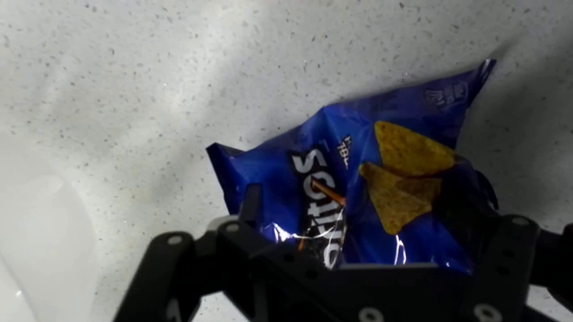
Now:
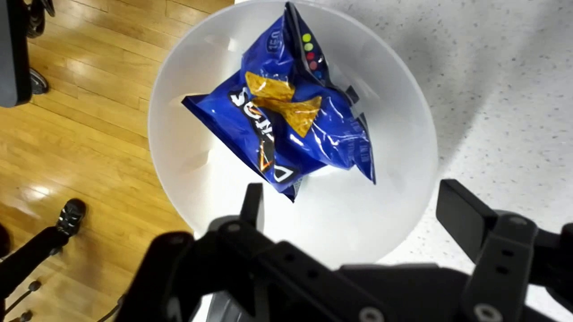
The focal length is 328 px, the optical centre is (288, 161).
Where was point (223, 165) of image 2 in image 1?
out of view
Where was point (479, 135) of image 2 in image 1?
hidden
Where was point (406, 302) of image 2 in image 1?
on the gripper
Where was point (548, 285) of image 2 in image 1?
on the gripper
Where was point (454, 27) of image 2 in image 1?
[170, 152]
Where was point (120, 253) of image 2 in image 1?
out of view
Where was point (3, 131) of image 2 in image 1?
out of view
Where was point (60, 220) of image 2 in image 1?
out of view
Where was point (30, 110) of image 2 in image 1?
out of view
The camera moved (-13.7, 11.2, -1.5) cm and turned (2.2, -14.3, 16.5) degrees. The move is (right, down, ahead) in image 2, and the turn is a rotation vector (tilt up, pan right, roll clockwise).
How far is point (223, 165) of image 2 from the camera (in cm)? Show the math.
Same point in image 1: out of view, so can't triangulate
Depth ~ 31.1 cm
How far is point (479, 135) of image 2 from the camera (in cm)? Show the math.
Same point in image 1: hidden, so can't triangulate
Depth ~ 25.7 cm
